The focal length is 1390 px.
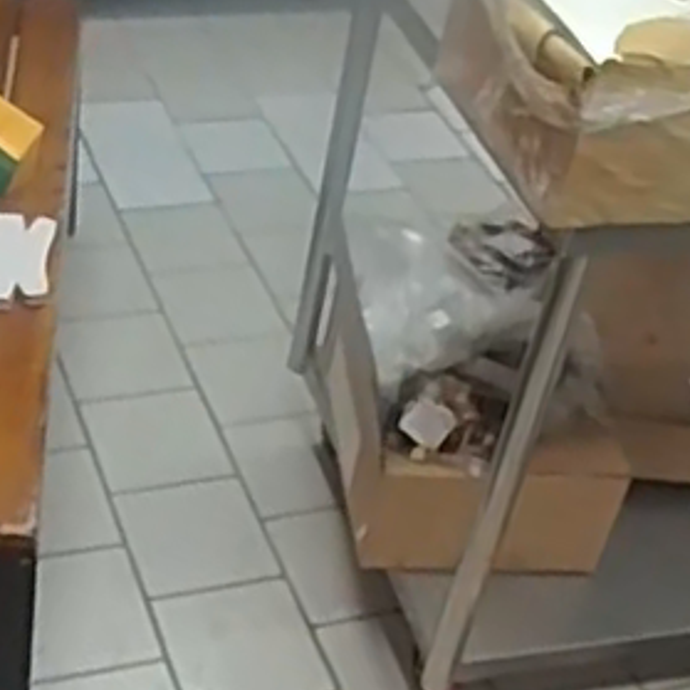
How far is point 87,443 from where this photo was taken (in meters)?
2.035

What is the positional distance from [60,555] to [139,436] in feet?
0.900

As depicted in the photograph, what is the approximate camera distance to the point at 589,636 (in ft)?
5.995

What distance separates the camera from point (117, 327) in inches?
88.46

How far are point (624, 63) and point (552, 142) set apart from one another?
0.113 m

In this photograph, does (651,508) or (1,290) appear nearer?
(1,290)

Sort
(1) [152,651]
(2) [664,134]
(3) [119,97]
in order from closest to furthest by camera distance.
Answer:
(2) [664,134]
(1) [152,651]
(3) [119,97]

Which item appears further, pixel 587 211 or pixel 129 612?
pixel 129 612

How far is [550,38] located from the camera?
3.650 ft

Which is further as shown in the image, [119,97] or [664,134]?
[119,97]

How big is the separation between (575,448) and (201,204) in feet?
3.580

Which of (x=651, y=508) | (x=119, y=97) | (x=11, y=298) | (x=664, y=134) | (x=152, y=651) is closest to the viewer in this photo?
(x=664, y=134)

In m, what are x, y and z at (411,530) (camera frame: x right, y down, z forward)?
(0.078, 0.218, 1.647)

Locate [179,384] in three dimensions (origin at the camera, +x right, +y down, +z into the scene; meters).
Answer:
(-0.262, 0.062, 2.181)

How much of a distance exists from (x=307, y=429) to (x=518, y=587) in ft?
1.494

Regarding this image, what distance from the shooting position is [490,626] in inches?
71.47

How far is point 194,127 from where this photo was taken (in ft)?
9.152

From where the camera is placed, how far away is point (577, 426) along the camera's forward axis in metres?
1.791

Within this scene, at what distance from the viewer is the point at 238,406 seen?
7.105ft

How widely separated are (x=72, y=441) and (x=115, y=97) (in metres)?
1.022

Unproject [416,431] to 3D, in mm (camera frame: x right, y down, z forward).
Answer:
(87, 106, 1720)

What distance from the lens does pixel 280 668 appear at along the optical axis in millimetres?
1792

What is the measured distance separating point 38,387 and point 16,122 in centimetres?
45.4
